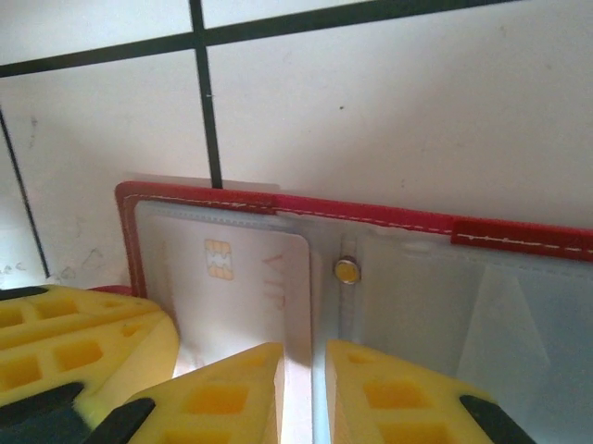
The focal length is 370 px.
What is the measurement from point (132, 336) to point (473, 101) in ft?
0.33

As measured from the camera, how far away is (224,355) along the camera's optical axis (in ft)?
0.38

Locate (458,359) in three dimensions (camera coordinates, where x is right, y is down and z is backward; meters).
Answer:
(0.037, 0.030, -0.083)

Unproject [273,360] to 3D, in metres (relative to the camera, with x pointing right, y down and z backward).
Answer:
(-0.005, 0.029, -0.079)

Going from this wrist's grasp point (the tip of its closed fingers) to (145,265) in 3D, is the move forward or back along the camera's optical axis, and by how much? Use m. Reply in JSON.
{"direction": "forward", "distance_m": 0.026}

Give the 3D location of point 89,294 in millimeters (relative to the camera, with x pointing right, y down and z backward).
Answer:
(-65, 22, -115)

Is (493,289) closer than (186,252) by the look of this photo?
Yes

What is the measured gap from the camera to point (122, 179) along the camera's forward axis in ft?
0.39

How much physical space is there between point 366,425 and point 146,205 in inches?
3.46

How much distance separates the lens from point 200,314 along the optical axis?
4.47 inches

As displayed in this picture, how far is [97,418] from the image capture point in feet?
0.26

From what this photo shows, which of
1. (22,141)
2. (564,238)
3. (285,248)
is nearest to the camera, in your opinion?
(564,238)

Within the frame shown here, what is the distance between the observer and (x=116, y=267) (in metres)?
0.14

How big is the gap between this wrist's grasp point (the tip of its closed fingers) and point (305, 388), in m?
0.02

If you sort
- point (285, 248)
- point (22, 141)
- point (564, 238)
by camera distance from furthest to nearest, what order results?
point (22, 141)
point (285, 248)
point (564, 238)

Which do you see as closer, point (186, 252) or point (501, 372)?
point (501, 372)

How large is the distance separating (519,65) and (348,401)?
0.218 feet

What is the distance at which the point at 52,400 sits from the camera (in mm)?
76

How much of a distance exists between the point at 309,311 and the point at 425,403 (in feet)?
0.12

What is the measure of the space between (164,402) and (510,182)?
76mm

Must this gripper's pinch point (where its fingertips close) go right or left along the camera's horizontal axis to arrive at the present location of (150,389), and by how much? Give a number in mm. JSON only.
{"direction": "left", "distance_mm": 29}

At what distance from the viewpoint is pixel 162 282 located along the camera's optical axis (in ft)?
0.39

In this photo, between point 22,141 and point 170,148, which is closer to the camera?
point 170,148

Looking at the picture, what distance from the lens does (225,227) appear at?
99mm

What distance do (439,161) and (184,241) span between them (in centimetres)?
7.3

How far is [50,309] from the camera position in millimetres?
108

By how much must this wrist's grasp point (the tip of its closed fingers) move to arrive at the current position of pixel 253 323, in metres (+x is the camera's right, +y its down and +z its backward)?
(-0.014, -0.006, -0.012)
